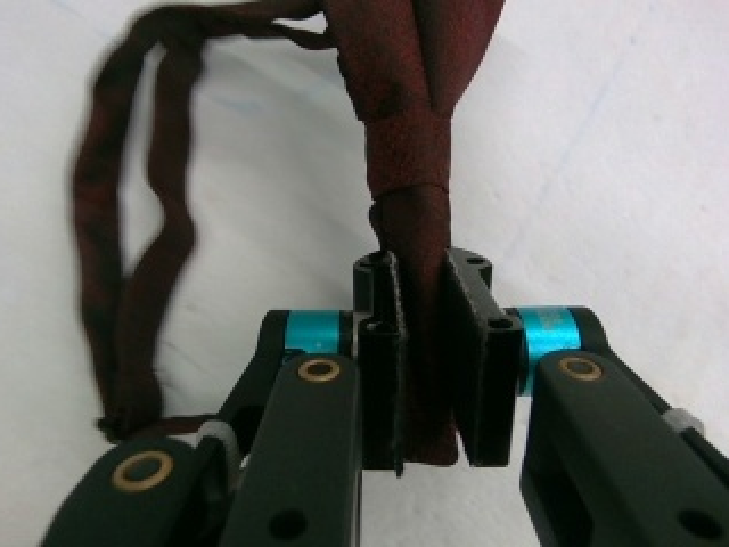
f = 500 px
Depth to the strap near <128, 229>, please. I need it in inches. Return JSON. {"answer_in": 5.5}
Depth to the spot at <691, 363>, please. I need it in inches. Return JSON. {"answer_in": 5.5}
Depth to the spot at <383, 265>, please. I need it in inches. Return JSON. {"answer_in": 3.5}
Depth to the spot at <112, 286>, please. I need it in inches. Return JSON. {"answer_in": 5.3}
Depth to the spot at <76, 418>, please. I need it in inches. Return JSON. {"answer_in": 5.0}
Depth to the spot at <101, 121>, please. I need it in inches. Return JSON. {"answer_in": 5.7}
